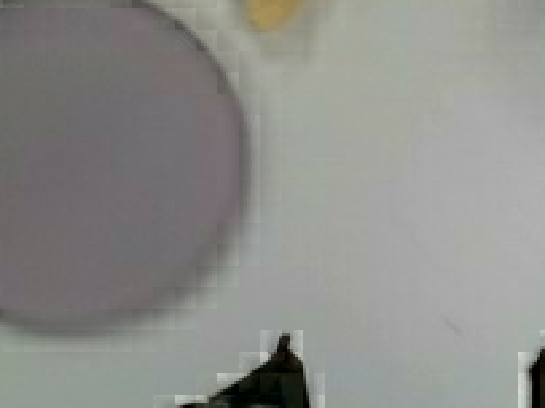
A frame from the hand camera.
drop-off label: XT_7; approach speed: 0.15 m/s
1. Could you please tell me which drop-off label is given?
The drop-off label given is XT_7.
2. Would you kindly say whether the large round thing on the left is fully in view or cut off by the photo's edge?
Cut off by the edge
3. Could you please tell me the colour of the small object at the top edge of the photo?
Yellowish-orange
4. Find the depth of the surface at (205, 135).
524 millimetres
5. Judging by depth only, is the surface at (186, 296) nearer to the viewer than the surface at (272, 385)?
no
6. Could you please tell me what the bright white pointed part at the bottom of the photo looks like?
The pointed part is black, not white.
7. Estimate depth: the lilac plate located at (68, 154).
513 millimetres
